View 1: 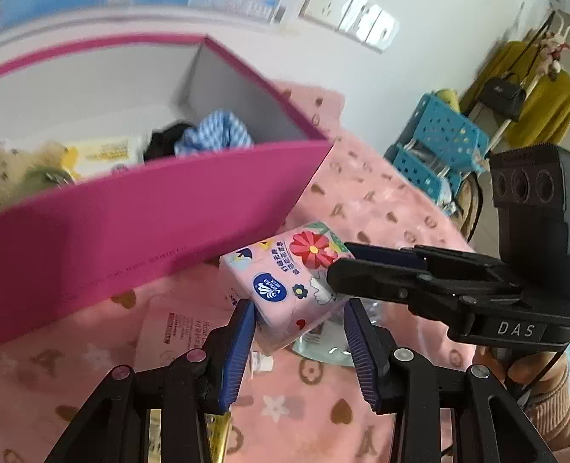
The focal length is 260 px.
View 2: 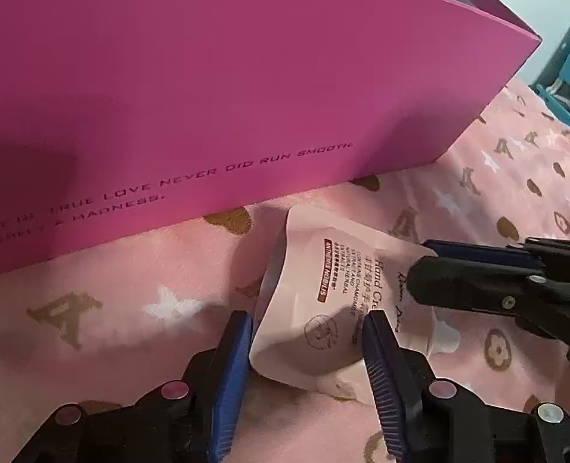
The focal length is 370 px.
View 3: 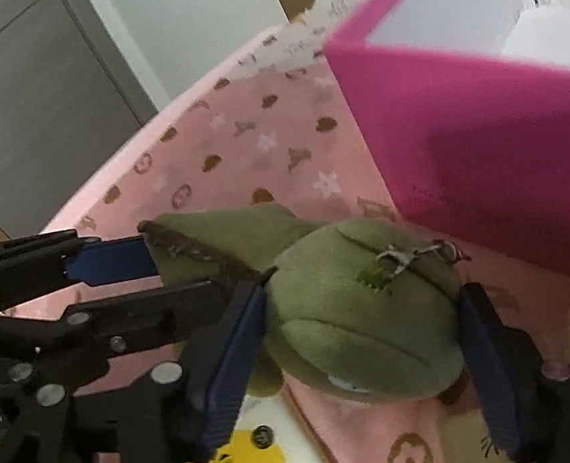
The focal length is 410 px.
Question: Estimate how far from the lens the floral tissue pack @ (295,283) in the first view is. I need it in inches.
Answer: It's roughly 5.2 inches from the lens.

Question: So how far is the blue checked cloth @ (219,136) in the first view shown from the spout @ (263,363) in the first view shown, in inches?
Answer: ~6.1 inches

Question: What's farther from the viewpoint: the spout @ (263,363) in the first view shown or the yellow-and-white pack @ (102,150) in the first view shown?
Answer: The yellow-and-white pack lies farther out.

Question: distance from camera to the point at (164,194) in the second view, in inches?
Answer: The depth is 4.8 inches.

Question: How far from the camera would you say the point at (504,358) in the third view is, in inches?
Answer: 3.0 inches.

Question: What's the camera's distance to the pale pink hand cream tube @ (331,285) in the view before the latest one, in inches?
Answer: That's 4.8 inches.

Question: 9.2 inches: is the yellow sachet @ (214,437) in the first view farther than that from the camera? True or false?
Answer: false

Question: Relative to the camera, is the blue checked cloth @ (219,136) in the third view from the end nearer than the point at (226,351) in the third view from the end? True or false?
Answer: false

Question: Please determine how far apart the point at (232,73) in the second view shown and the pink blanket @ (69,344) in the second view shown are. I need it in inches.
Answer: Roughly 3.9 inches.

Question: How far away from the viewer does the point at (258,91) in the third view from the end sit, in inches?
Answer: 8.3 inches, roughly.

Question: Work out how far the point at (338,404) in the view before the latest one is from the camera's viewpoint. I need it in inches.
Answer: Maybe 4.7 inches.

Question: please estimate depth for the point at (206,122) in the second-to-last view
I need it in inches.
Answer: Approximately 4.0 inches.

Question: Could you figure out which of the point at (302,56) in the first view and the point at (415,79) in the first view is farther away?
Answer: I'd go with the point at (415,79) in the first view.

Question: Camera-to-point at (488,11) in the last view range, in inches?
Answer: I'd say 8.6 inches.

